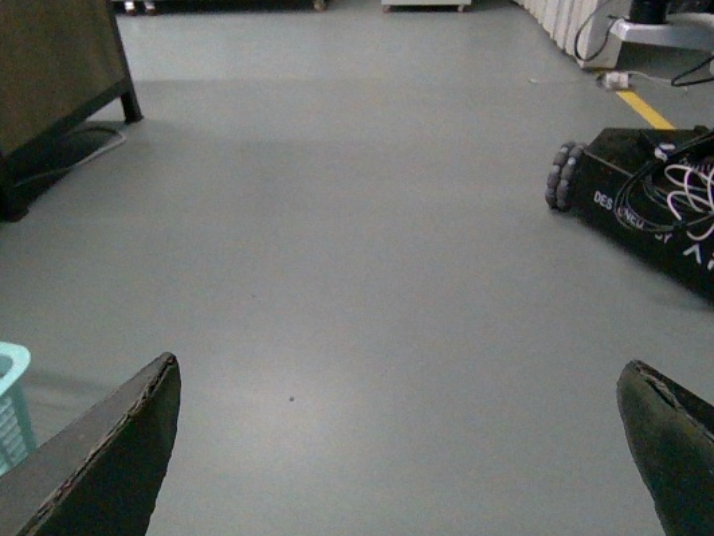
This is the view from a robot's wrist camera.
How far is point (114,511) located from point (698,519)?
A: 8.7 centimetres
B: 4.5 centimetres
A
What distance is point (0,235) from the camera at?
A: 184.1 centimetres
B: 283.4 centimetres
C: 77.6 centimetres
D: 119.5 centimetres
D
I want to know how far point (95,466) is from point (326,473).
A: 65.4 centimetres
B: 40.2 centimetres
A
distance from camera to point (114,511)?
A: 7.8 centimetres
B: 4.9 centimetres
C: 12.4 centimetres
A
